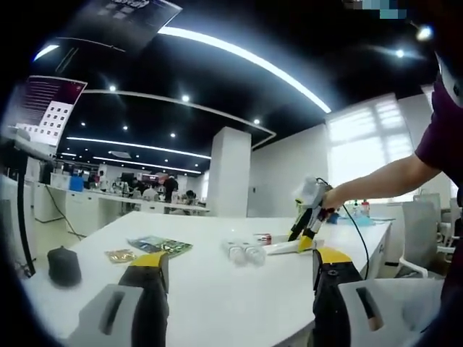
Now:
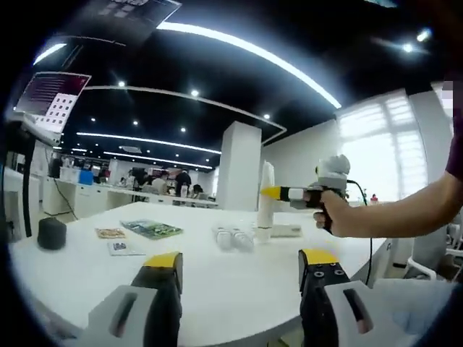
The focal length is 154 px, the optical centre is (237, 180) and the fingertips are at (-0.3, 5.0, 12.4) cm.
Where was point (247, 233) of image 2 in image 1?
[257, 247]
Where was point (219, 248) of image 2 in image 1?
[231, 264]
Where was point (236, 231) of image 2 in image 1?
[247, 246]
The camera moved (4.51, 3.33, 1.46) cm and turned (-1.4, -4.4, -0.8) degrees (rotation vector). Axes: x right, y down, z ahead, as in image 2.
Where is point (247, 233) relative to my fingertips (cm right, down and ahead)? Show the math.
Match in image 1: (257, 247)
Lens distortion: small
With the camera's turn undone = (257, 247) rotated by (1.4, 4.4, 0.8) degrees = (268, 244)
Parallax in x = 268 - 247 = 21 px
Pixels from centre = 268 - 237 = 31 px
Depth = (focal length * move right - pixels from centre * move ahead) / parallax = (154 * 4.51 - 31 * 1.46) / 21 = (694.54 - 45.26) / 21 = 649.28 / 21 = 30.9 cm
Right of the camera: about 2.1 cm
Down from the camera: about 11.2 cm
Offset = (right, down, depth) - fingertips = (2.1, 11.2, 30.9) - (-0.3, 5.0, 12.4) = (2.4, 6.2, 18.5) cm
Between the fingers? no
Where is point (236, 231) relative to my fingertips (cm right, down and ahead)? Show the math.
Match in image 1: (247, 246)
Lens distortion: small
With the camera's turn undone = (247, 246) rotated by (1.4, 4.4, 0.8) degrees = (258, 242)
Parallax in x = 258 - 236 = 22 px
Pixels from centre = 258 - 237 = 21 px
Depth = (focal length * move right - pixels from centre * move ahead) / parallax = (154 * 4.51 - 21 * 1.46) / 22 = (694.54 - 30.66) / 22 = 663.88 / 22 = 30.2 cm
Right of the camera: about -0.2 cm
Down from the camera: about 10.4 cm
Offset = (right, down, depth) - fingertips = (-0.2, 10.4, 30.2) - (-0.3, 5.0, 12.4) = (0.1, 5.4, 17.8) cm
Between the fingers? no
